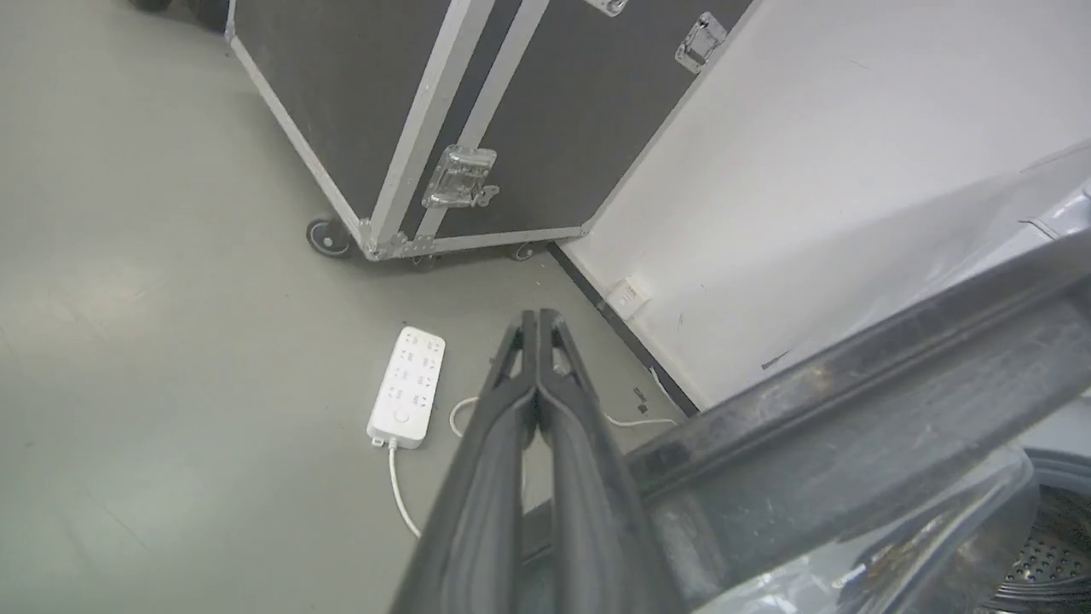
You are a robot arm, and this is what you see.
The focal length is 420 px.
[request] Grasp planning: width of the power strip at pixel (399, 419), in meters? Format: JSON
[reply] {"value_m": 0.097}
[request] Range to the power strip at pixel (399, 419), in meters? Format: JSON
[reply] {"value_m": 0.720}
